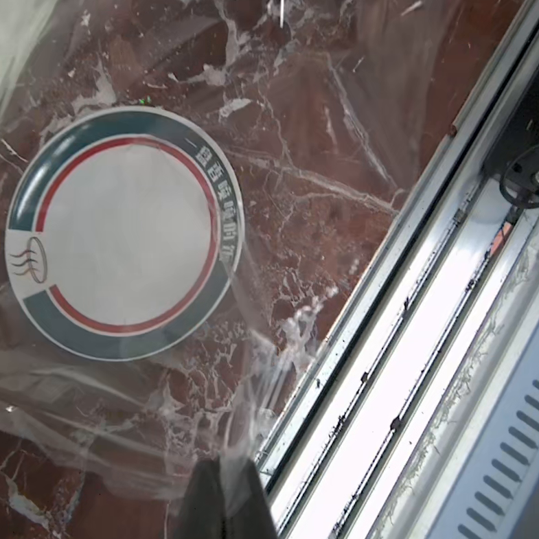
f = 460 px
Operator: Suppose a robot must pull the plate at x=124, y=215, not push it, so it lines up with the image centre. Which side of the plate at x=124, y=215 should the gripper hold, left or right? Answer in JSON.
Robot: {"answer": "right"}
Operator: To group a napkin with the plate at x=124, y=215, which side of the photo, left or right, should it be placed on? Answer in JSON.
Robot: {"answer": "left"}
